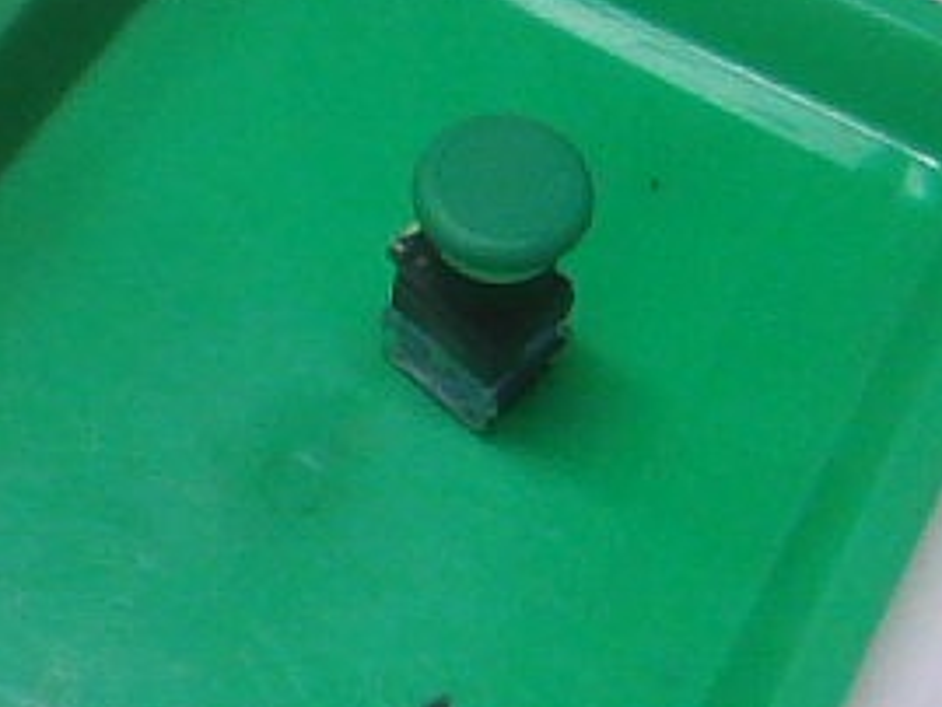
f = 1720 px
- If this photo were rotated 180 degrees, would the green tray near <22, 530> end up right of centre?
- yes
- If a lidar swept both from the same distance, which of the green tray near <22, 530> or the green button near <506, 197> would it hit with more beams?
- the green tray
